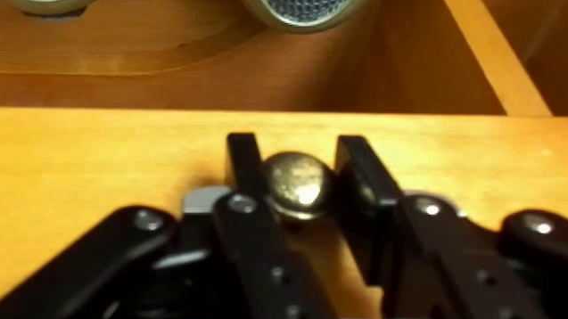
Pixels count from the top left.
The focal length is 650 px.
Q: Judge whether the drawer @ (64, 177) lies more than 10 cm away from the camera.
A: Yep
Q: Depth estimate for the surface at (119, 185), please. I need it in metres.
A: 0.167 m
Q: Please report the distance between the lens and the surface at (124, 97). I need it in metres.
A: 0.390 m
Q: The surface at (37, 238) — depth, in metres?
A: 0.152 m
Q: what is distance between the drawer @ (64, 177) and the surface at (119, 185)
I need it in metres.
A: 0.015 m
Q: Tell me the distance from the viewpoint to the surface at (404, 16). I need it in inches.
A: 13.1 in
